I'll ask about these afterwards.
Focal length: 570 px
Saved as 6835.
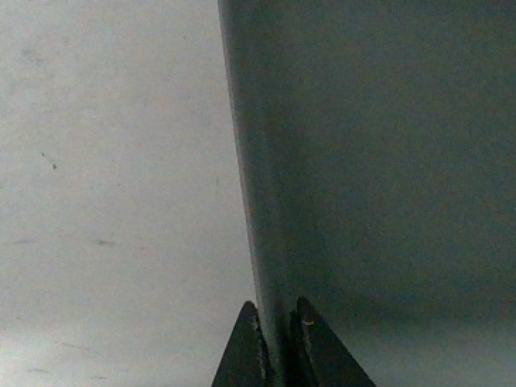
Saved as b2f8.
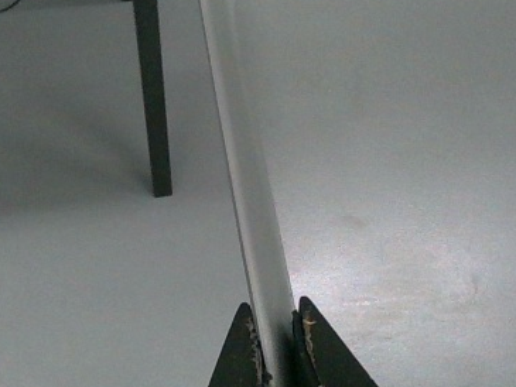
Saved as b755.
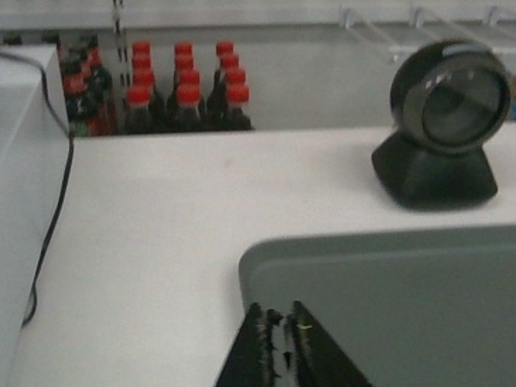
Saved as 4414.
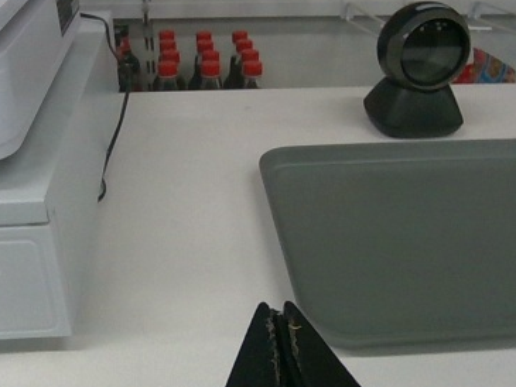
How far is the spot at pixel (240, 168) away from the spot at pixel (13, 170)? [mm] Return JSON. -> {"result_mm": 279}
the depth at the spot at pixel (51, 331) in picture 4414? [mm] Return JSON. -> {"result_mm": 326}
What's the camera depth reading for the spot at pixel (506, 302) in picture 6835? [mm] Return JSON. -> {"result_mm": 115}
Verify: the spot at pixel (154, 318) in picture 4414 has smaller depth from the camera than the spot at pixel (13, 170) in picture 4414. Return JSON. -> {"result": false}
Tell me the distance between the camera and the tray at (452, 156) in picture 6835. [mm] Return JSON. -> {"result_mm": 136}
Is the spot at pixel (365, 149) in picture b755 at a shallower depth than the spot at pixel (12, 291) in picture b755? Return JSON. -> {"result": false}
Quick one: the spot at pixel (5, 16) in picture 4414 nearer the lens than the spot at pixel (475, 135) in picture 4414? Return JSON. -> {"result": true}
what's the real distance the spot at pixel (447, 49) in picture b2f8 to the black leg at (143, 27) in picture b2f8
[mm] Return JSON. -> {"result_mm": 776}
